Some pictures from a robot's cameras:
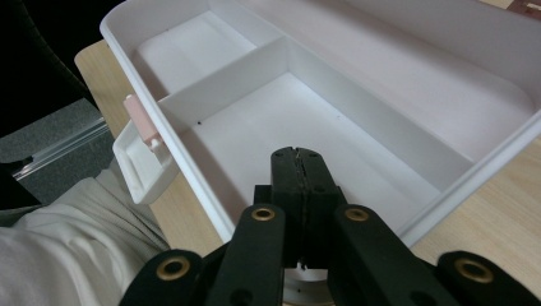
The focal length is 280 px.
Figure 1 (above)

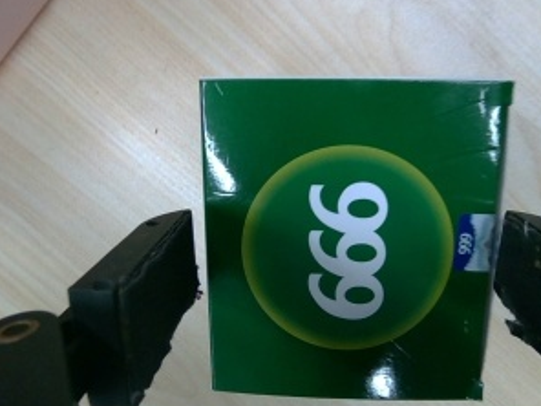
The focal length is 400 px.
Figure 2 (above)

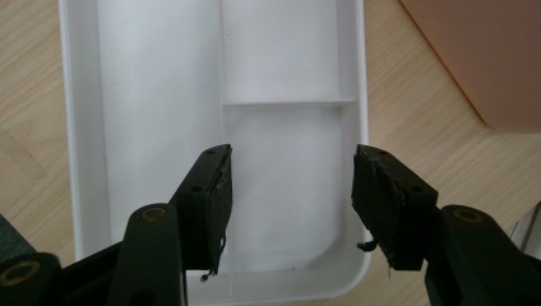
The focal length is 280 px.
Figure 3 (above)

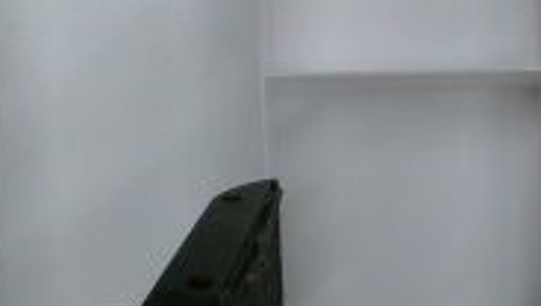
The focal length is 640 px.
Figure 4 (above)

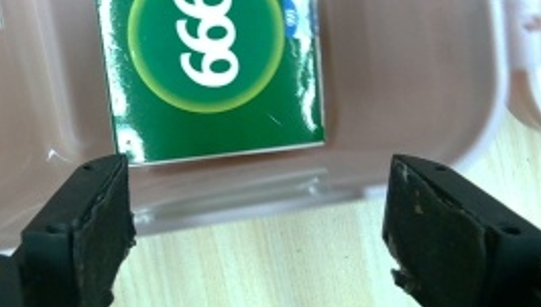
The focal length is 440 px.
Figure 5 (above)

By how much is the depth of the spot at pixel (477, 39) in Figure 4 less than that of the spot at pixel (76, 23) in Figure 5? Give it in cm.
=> 4.3 cm
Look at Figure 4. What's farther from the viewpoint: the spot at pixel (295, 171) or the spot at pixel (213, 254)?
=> The spot at pixel (295, 171)
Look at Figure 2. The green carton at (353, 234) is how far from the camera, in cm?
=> About 9.9 cm
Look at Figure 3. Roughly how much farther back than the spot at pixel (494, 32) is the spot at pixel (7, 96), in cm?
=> About 2.6 cm
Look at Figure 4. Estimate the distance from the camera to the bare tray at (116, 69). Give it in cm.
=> About 17.8 cm
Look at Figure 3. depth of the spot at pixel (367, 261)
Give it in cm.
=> About 15.6 cm
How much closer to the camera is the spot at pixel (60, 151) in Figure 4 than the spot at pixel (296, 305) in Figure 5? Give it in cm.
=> 7.4 cm
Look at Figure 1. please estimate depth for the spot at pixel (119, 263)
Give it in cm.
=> About 25.5 cm
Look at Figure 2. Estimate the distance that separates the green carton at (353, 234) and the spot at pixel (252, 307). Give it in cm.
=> About 3.3 cm
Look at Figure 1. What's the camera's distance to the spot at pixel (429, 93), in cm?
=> About 14.5 cm
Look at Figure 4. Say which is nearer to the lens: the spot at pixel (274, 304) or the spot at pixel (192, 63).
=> The spot at pixel (274, 304)
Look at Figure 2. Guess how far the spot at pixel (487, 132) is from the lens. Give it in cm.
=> About 8.8 cm
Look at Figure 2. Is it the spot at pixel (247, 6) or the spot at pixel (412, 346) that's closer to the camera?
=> The spot at pixel (412, 346)
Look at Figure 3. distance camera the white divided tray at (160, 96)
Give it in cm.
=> About 17.1 cm
